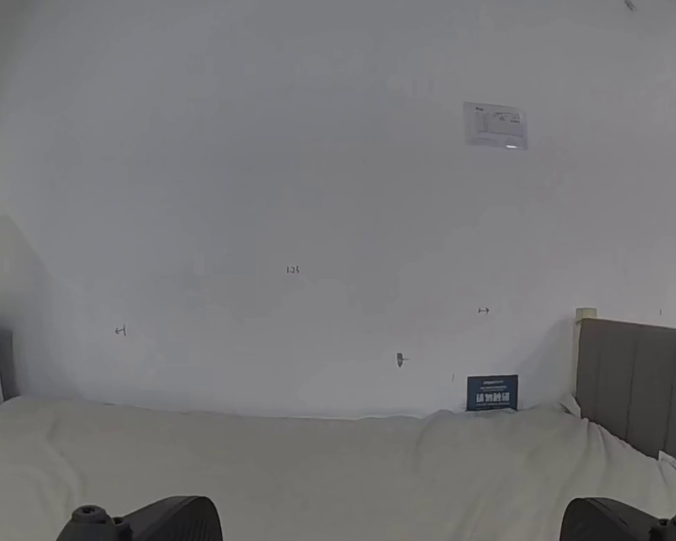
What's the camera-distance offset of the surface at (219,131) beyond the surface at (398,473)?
Roughly 1.9 feet farther from the camera.
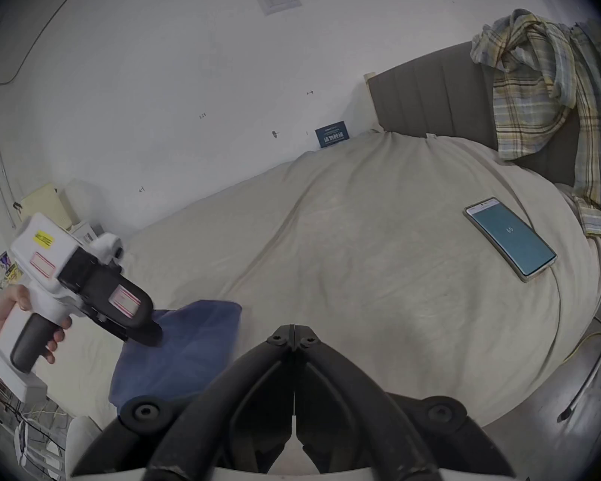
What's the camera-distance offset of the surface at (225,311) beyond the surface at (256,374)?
Roughly 0.7 feet farther from the camera.
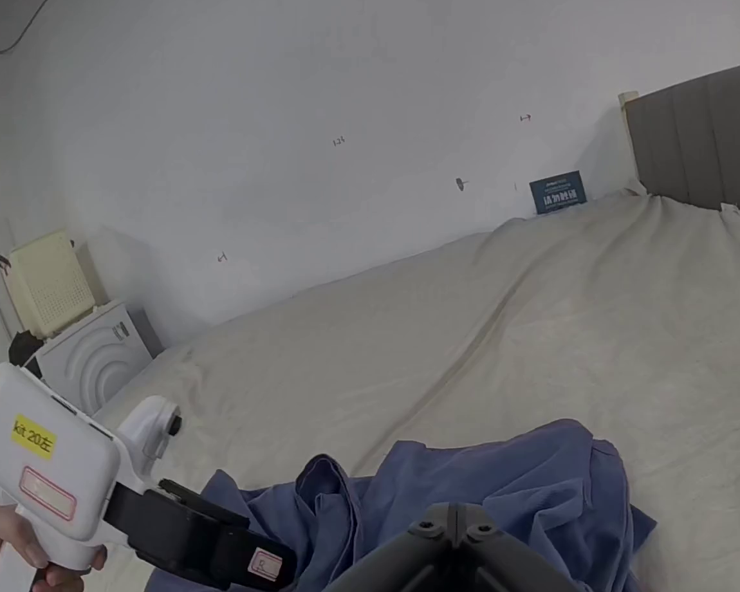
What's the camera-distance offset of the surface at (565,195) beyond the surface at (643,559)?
Roughly 3.1 feet farther from the camera.
